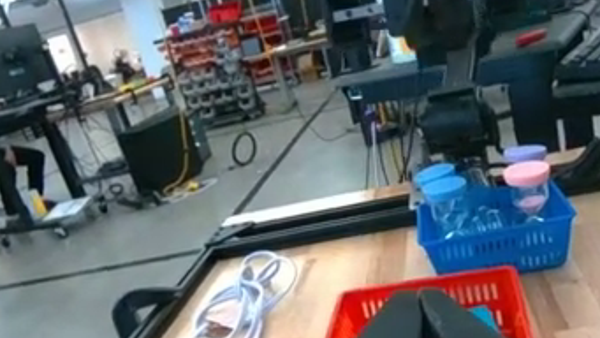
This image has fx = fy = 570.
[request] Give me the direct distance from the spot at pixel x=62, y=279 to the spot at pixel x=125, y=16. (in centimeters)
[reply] Approximately 254.9cm.
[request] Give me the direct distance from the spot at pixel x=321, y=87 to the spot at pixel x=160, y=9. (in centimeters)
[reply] Approximately 150.8cm.
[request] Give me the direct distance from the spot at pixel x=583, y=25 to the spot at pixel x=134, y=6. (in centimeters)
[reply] Approximately 456.4cm.
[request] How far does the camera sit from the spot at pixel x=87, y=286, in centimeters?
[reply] 321.4cm from the camera.
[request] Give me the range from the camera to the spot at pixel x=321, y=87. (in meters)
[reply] Maybe 5.369m.
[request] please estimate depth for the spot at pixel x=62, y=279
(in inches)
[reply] Somewhere near 134.7in.
